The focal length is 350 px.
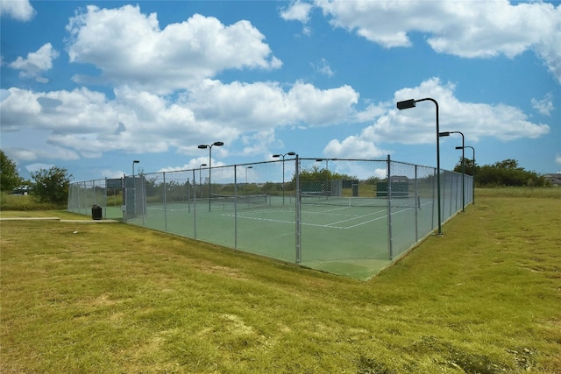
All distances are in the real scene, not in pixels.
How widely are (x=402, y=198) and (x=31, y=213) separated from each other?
81.3ft

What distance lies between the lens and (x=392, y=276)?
682 centimetres

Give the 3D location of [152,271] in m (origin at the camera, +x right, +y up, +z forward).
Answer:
(-2.56, -1.68, 6.97)

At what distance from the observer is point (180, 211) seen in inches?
706

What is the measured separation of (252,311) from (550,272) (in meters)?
5.68

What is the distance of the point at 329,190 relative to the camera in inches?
1058

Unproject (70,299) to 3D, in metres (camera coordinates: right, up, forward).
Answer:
(-3.14, -1.69, 5.21)

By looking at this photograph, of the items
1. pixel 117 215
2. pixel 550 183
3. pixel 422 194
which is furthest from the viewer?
pixel 550 183

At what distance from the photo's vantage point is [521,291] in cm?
554

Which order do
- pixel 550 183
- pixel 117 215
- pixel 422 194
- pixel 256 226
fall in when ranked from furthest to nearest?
1. pixel 550 183
2. pixel 117 215
3. pixel 256 226
4. pixel 422 194

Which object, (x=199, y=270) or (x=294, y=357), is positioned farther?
(x=199, y=270)

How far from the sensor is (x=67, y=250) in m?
9.27

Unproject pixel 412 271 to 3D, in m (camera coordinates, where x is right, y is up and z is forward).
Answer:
(2.71, -1.73, 7.16)

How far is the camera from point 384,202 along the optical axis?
27453 mm

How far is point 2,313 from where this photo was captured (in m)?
4.84

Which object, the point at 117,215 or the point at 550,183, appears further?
the point at 550,183

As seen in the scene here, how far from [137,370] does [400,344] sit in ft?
8.62

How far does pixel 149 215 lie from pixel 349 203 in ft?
50.0

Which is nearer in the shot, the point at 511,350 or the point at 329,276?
the point at 511,350

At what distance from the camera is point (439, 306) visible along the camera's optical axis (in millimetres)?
5020

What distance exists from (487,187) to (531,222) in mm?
45652

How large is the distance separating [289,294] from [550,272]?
195 inches

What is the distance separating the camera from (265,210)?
21891 mm
